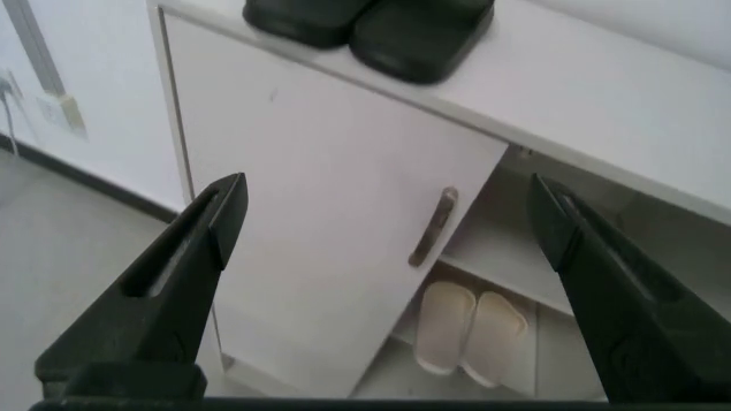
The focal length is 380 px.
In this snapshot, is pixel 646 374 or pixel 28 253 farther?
pixel 28 253

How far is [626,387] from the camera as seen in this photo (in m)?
0.079

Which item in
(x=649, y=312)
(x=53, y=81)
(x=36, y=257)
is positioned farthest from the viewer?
(x=36, y=257)

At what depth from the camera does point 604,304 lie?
0.086 metres

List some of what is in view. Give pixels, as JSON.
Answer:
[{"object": "slim vertical handle", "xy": [432, 228]}, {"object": "pale slippers", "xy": [444, 326]}]

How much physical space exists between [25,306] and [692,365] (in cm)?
113.9

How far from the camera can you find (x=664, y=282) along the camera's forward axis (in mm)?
80

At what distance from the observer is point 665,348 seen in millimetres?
68

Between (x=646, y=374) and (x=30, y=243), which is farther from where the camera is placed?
(x=30, y=243)

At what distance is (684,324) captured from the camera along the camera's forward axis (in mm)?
70

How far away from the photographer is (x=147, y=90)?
0.608 m

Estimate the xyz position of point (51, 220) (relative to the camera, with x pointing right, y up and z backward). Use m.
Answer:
(-0.812, -0.038, -0.958)

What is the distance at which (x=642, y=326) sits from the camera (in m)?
0.073

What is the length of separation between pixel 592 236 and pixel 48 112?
3.025 feet

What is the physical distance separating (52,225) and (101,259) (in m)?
0.167

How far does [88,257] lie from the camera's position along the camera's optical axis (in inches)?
36.73

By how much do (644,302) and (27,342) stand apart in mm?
1083

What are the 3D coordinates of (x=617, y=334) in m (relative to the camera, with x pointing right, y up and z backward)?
(0.055, -0.028, -0.081)
